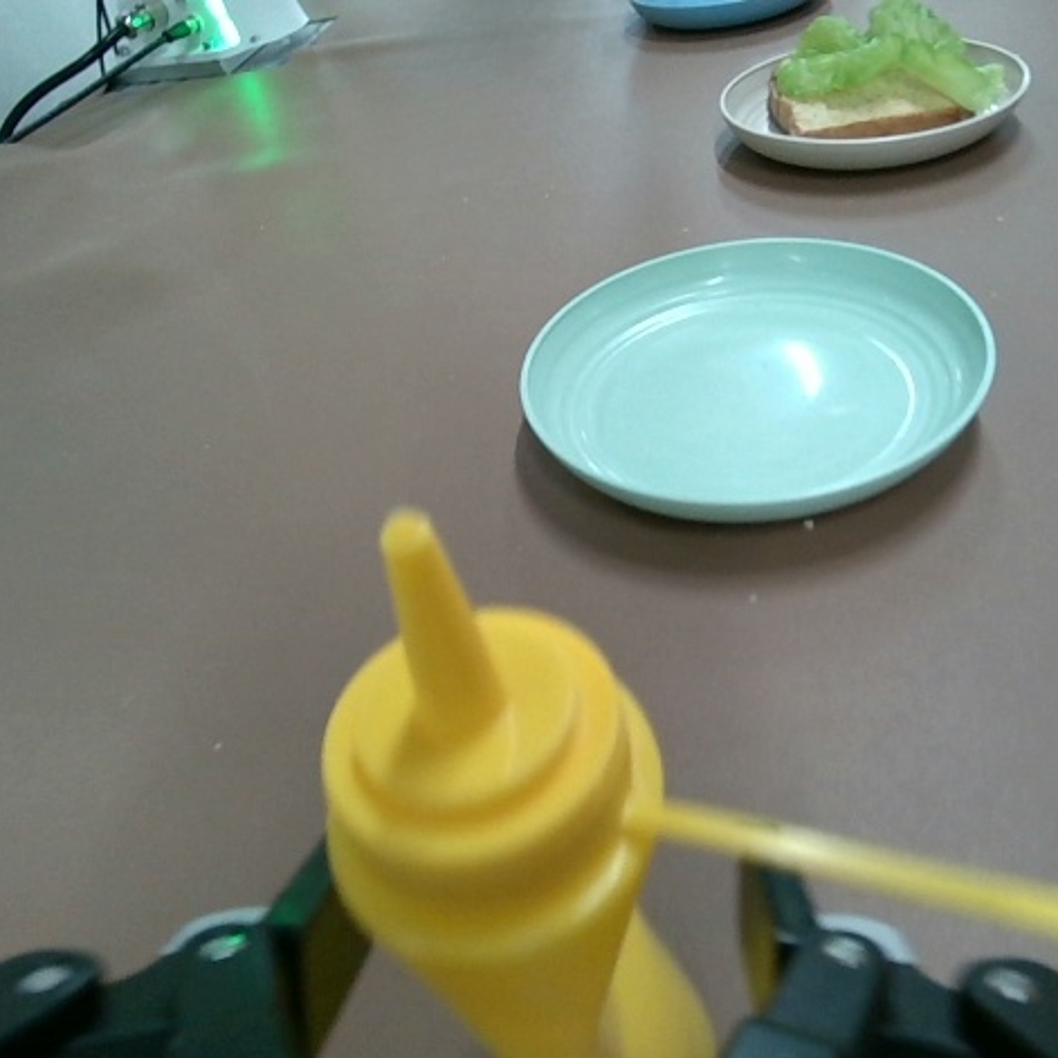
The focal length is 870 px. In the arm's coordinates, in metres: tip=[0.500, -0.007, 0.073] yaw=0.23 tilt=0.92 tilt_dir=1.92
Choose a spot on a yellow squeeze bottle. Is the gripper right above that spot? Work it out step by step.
Yellow squeeze bottle: pixel (488, 758)
Where the gripper would land: (563, 859)
Error right in the image ≈ 0.007 m, after correcting for the viewing angle (in raw pixels, the point is left of the landing spot)
Error up in the image ≈ -0.023 m, after correcting for the viewing angle (in raw pixels, the point is above the landing spot)
Image right, in the arm's axes = (cos(yaw), sin(yaw)) = (cos(0.23), sin(0.23)) = (0.974, 0.228)
Image up, in the arm's axes = (-sin(yaw), cos(yaw)) = (-0.228, 0.974)
Move = error right * image right + error up * image up = 0.007 * (0.974, 0.228) + (-0.023) * (-0.228, 0.974) = (0.012, -0.021) m
New position = tip + move = (0.500, -0.007) + (0.012, -0.021) = (0.512, -0.028) m
Distance to move = sqrt(0.012^2 + (-0.021)^2) = 0.024 m
Lined up (within 0.02 m)? 0.024 >= 0.02, so no
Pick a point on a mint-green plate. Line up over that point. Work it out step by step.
Mint-green plate: pixel (753, 380)
Where the gripper would land: (563, 859)
Error right in the image ≈ 0.063 m
Error up in the image ≈ 0.251 m
Image right, in the arm's axes = (cos(yaw), sin(yaw)) = (cos(0.23), sin(0.23)) = (0.974, 0.228)
Image up, in the arm's axes = (-sin(yaw), cos(yaw)) = (-0.228, 0.974)
Move = error right * image right + error up * image up = 0.063 * (0.974, 0.228) + 0.251 * (-0.228, 0.974) = (0.004, 0.259) m
New position = tip + move = (0.500, -0.007) + (0.004, 0.259) = (0.504, 0.252) m
Distance to move = sqrt(0.004^2 + 0.259^2) = 0.259 m
Lined up before the move (within 0.02 m)? 0.259 >= 0.02, so no
